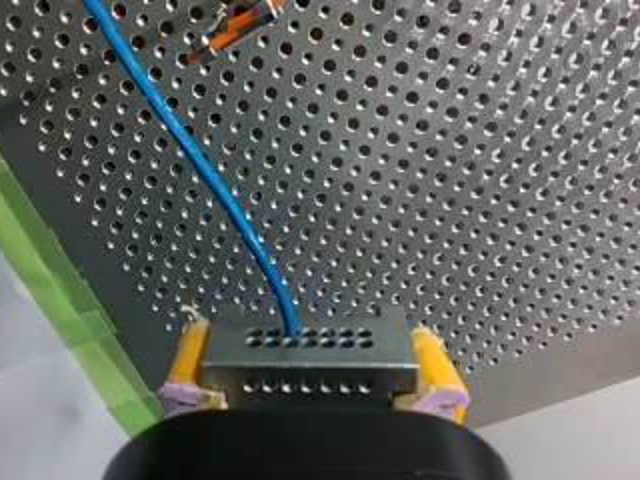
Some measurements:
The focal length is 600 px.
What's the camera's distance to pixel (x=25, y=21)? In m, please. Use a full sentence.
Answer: The camera sees pixel (x=25, y=21) at a depth of 0.357 m.
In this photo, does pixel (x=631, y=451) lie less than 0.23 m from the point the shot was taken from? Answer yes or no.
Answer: No.
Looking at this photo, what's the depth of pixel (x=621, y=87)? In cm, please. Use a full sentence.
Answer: From the viewpoint of this photo, pixel (x=621, y=87) is 39.1 cm away.
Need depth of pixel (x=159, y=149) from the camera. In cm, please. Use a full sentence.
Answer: Pixel (x=159, y=149) is at a depth of 39.9 cm.
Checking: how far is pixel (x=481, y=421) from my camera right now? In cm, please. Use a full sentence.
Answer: Pixel (x=481, y=421) lies at roughly 52.5 cm from the camera.
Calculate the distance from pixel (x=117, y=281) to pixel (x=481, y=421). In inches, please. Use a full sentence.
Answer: The segment joining pixel (x=117, y=281) and pixel (x=481, y=421) has a length of 12.9 in.
